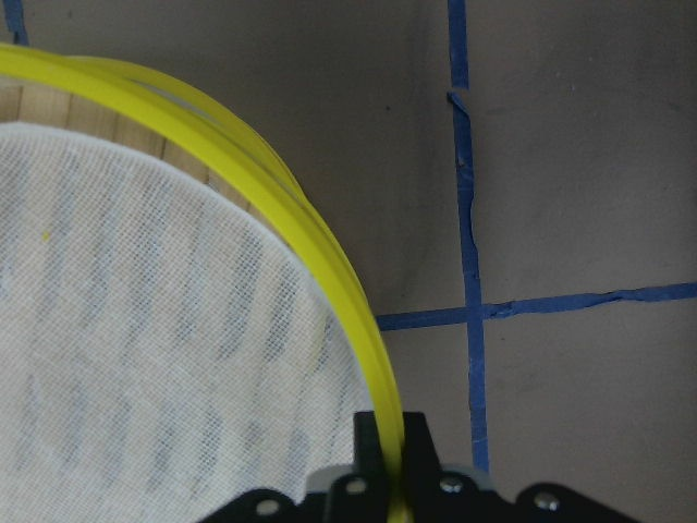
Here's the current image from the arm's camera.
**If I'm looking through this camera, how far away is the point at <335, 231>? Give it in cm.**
roughly 30 centimeters

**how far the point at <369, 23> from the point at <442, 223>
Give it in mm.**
roughly 121 millimeters

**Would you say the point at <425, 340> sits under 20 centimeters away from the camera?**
no

